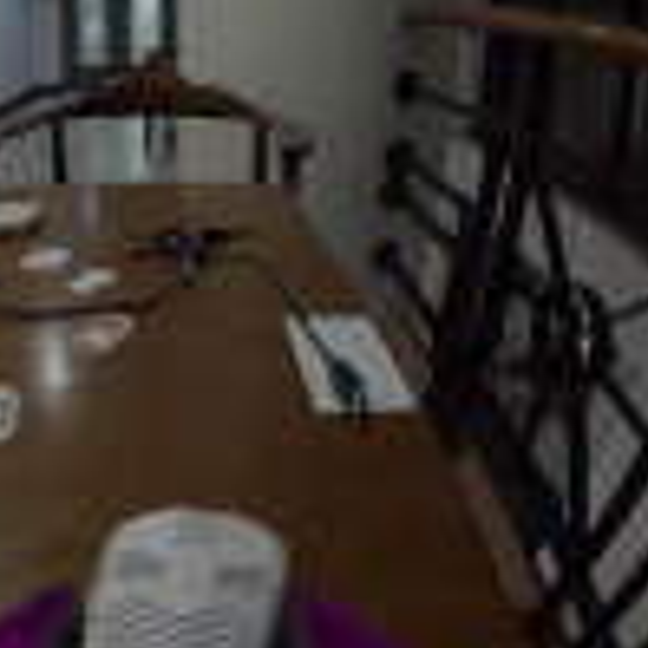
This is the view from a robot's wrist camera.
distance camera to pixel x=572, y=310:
85.4cm
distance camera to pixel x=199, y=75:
155.4cm
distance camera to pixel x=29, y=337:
32.6cm
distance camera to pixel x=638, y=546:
153.2cm
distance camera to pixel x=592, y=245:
379.4cm
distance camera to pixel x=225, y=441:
27.5cm
